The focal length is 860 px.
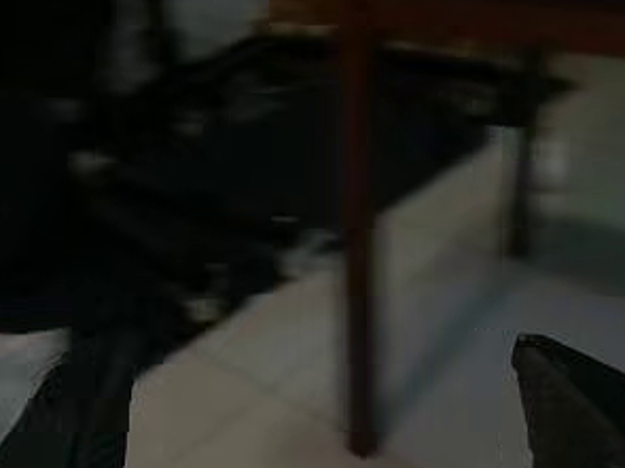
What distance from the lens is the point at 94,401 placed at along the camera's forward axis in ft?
0.283

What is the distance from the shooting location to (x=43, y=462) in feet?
0.251

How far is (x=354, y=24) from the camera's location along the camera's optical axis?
0.835m

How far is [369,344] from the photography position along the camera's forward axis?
40.31 inches

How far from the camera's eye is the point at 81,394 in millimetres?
87

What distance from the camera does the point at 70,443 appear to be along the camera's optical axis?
0.259 ft

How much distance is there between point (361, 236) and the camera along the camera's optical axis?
3.094 ft

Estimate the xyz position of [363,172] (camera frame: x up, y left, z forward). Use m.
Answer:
(0.064, -0.053, 0.906)

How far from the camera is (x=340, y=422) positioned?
116.5 cm

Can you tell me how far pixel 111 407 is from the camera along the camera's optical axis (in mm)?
90
